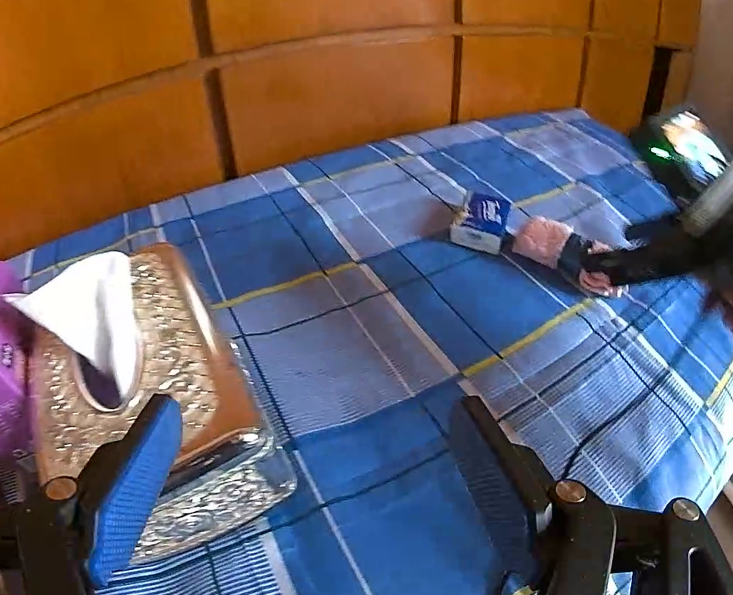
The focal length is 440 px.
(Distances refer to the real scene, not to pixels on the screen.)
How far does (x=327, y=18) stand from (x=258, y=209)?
0.883 ft

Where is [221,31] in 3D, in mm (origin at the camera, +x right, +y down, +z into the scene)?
(-162, -312, 422)

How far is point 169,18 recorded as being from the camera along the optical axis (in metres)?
0.380

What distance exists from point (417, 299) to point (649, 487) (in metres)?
0.251

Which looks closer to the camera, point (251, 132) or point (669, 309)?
point (669, 309)

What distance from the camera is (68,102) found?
373 mm

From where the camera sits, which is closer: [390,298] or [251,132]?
[390,298]

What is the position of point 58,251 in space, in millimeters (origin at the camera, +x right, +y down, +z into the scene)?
(-361, -52, 420)

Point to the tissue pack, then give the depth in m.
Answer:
(482, 220), 0.431 m

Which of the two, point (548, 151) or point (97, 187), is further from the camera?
point (548, 151)

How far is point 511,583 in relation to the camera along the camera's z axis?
0.207 metres

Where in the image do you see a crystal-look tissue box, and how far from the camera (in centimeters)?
[169,348], 19.8 centimeters

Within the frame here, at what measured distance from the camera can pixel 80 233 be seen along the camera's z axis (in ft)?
1.470

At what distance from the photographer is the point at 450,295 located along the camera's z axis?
386 millimetres

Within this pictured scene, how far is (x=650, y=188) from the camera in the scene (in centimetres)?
55.1

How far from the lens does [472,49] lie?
2.025 ft

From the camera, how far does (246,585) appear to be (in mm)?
202

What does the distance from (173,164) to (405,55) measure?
1.197 ft

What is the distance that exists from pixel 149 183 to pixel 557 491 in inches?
21.84
